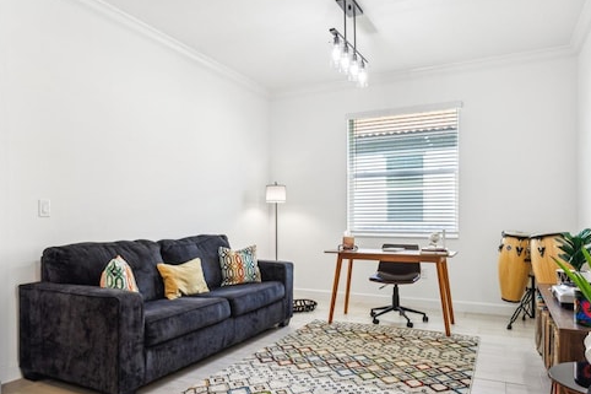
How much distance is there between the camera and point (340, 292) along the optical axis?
5.44 meters

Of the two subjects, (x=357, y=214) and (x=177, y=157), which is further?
(x=357, y=214)

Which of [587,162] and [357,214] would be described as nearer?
[587,162]

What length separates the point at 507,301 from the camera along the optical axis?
4.35 metres

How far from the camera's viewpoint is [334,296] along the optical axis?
428 cm

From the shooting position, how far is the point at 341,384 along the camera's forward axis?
2703 mm

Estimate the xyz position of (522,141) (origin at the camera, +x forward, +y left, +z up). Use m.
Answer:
(4.68, -2.36, 0.57)

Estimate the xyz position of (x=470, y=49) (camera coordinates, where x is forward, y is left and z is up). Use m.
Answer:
(4.54, -1.75, 1.47)

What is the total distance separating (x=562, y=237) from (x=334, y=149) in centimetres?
270

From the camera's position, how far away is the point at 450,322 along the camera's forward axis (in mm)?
4318

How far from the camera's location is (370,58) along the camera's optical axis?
478 centimetres

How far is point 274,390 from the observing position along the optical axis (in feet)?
8.54

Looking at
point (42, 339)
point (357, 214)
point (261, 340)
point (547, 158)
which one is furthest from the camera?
point (357, 214)

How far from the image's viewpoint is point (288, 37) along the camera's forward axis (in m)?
4.21

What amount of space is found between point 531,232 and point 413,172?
138cm

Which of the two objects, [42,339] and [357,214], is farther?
[357,214]

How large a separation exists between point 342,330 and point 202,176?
2127 mm

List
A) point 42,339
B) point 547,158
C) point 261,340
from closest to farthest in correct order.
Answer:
point 42,339 < point 261,340 < point 547,158

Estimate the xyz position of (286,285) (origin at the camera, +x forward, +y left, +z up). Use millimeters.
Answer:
(4138, 89, -837)

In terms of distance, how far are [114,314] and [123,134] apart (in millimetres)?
1810

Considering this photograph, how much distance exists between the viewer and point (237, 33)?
410 cm

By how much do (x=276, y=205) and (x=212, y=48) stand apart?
7.29ft

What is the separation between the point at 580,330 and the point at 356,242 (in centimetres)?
334
